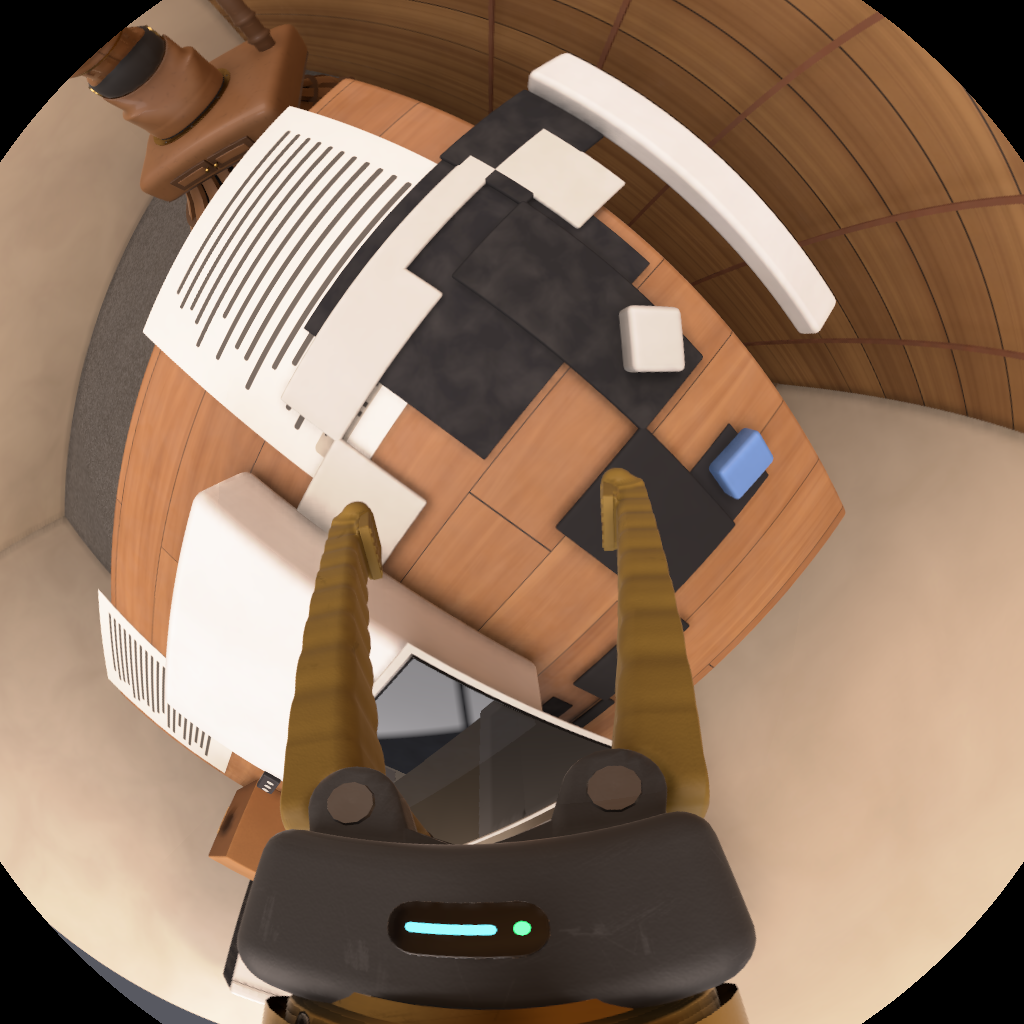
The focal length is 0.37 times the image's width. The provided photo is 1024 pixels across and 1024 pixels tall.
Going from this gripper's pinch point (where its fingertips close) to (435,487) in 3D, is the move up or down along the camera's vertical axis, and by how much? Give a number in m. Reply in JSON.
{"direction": "up", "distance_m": 0.033}

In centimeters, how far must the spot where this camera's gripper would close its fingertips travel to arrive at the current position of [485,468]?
24.4

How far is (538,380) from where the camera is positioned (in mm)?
431

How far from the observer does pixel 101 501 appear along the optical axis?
1145 millimetres

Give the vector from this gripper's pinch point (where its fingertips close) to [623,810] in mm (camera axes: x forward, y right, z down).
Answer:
(-190, 32, 45)

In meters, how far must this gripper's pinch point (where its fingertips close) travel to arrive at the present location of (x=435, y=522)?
0.273

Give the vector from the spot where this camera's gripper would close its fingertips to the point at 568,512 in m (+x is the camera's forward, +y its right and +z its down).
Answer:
(0.250, 0.089, -0.001)

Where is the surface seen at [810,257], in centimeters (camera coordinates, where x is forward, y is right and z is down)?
(50.8, 67.3, -57.4)

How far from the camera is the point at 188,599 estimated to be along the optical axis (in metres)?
0.374

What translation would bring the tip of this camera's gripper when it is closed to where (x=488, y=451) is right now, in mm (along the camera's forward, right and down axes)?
(224, -14, -76)

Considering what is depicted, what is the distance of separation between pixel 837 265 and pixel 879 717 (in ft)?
2.939

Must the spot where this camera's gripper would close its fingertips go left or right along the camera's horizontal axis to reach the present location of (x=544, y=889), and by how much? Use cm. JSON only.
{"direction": "right", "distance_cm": 1.9}

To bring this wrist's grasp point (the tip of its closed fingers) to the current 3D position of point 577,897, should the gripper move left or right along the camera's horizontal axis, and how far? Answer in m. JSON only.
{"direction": "right", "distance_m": 0.023}

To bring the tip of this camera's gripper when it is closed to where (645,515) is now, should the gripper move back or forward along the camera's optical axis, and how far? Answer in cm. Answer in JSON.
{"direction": "back", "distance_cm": 6.9}

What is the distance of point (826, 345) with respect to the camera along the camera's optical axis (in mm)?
708

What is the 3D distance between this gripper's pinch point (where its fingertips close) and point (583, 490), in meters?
0.277

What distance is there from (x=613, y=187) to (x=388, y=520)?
1.749 feet

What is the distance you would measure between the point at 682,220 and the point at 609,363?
0.794 meters

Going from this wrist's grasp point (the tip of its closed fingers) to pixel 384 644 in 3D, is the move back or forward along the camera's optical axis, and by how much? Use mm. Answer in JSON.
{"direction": "forward", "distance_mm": 170}

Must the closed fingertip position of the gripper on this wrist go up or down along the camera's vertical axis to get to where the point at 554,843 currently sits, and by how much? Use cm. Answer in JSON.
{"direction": "down", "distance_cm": 4.3}
